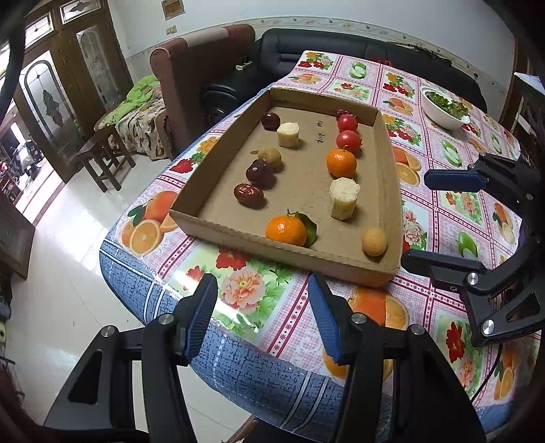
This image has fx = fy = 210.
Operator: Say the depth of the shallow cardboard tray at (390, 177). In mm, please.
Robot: 204 millimetres
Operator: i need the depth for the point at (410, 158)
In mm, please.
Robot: 260 millimetres
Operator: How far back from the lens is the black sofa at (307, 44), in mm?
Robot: 1086 millimetres
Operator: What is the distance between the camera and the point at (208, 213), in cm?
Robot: 22.0 centimetres
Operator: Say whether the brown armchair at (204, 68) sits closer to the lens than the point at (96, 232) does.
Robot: yes
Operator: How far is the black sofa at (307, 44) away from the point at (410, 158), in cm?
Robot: 145.4 centimetres
